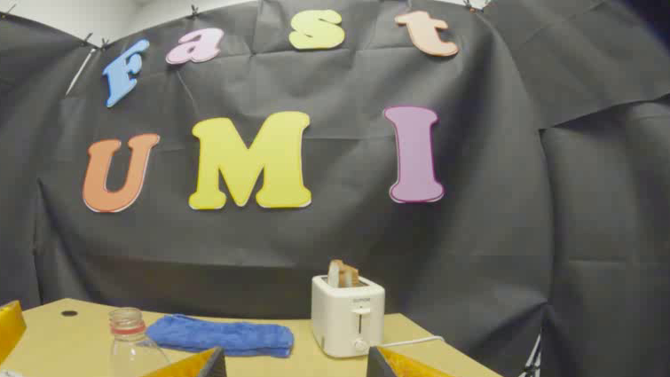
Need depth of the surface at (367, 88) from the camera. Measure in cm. 85.0
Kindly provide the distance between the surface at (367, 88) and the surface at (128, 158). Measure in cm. 78.6
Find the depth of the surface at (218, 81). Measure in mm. 856
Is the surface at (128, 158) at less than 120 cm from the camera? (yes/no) Yes.
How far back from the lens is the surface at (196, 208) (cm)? 77.1
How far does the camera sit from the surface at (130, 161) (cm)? 77.5
